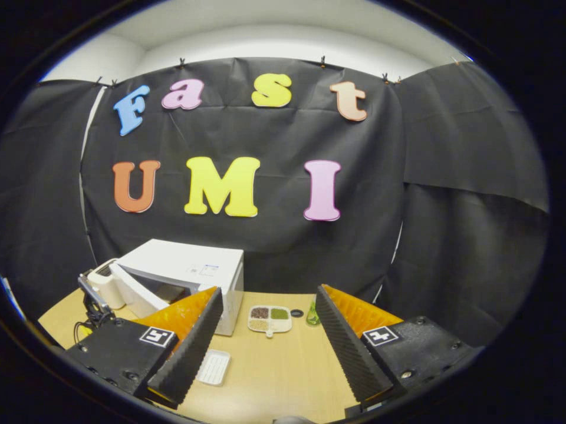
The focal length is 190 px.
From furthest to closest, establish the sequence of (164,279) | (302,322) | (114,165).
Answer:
1. (114,165)
2. (302,322)
3. (164,279)

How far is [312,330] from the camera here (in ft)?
1.837

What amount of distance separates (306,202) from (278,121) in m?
0.455

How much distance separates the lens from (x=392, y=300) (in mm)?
837

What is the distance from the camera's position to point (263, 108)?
781mm

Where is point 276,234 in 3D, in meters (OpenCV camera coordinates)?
(-0.030, 0.116, 0.871)

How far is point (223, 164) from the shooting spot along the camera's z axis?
2.681 ft

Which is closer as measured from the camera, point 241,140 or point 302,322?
point 302,322

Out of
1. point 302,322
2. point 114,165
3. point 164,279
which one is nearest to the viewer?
point 164,279

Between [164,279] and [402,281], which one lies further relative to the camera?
[402,281]

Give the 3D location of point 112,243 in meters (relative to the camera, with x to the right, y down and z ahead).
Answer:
(-1.019, 0.213, 0.783)

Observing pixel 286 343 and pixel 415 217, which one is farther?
pixel 415 217

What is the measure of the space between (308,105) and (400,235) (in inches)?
35.31

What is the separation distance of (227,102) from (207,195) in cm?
53.8

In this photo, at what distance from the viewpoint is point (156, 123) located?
2.353 ft

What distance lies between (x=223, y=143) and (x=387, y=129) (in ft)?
2.784

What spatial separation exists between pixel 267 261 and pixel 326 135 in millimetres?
745

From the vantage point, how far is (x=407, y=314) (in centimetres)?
69.0

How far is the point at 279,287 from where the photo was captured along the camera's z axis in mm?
920

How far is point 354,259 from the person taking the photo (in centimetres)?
91.7

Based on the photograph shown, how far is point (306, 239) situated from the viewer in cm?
88.3

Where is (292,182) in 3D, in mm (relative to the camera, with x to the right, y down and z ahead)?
(42, -148, 841)

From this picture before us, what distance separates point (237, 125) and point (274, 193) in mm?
413
